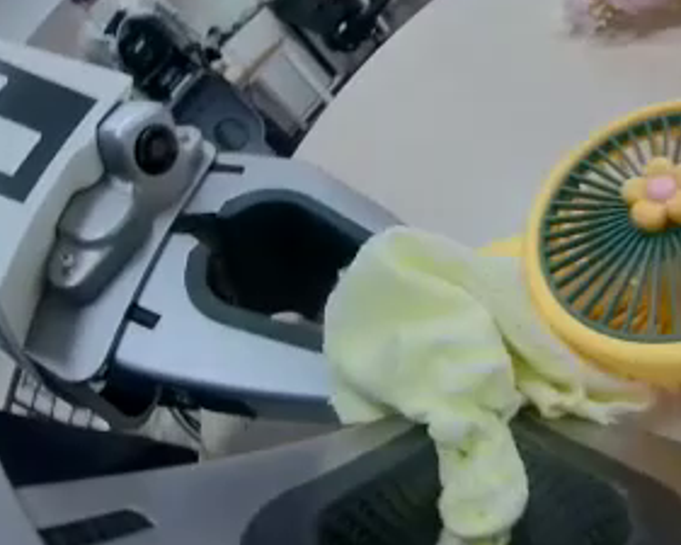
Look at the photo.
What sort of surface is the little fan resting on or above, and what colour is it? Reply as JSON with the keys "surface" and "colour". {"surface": "tabletop", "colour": "off-white"}
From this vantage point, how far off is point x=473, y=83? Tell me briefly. Measured from the camera, point x=473, y=83 is 9.2 inches away.
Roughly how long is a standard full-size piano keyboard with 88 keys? A standard 88-key piano keyboard is about 1.2 metres long.
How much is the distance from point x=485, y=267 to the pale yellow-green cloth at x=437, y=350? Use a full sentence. The pale yellow-green cloth at x=437, y=350 lies at a distance from point x=485, y=267 of about 1.1 inches.
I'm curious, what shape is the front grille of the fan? The fan's front grille is round.
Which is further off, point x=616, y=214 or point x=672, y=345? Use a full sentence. In terms of distance to the camera, between point x=616, y=214 and point x=672, y=345 the larger belongs to point x=616, y=214.
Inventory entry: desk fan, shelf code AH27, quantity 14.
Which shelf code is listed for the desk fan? AH27
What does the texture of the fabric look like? Soft, crumpled and wrinkled
